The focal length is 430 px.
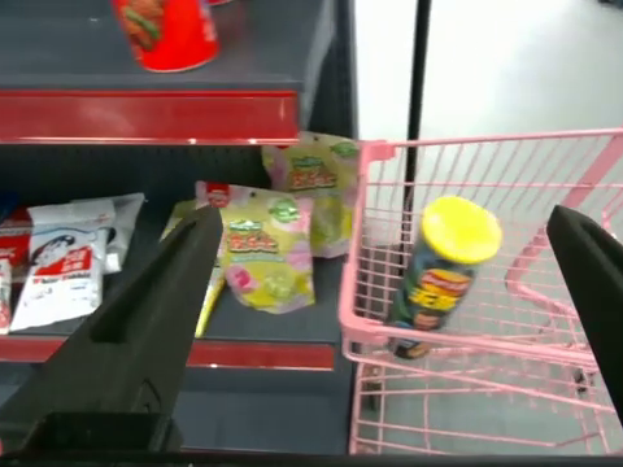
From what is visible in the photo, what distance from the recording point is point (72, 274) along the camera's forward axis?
2.340 feet

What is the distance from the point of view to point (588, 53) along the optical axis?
2135mm

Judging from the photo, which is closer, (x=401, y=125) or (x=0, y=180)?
(x=0, y=180)

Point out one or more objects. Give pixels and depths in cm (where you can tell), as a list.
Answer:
- yellow lid (461,230): 35.5 cm
- pink wire cart (534,348)

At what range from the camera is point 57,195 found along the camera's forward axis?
86.9 centimetres

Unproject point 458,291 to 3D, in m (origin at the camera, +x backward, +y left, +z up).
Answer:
(-0.388, -0.138, -0.054)

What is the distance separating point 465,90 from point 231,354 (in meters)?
1.820

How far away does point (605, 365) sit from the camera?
9.0cm

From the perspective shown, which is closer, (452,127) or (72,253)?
(72,253)

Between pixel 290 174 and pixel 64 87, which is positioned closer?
pixel 64 87

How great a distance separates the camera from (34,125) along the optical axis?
1.168 ft

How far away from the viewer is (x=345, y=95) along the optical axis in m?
0.638

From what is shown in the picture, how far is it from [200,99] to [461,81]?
6.604 ft

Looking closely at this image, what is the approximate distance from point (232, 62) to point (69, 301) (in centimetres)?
53.2

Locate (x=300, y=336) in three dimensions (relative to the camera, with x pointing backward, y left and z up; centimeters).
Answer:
(-63.6, 1.6, -15.4)

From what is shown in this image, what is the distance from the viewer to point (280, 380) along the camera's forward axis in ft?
3.238

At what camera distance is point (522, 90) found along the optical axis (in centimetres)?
196.4

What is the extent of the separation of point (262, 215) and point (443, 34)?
7.289 feet
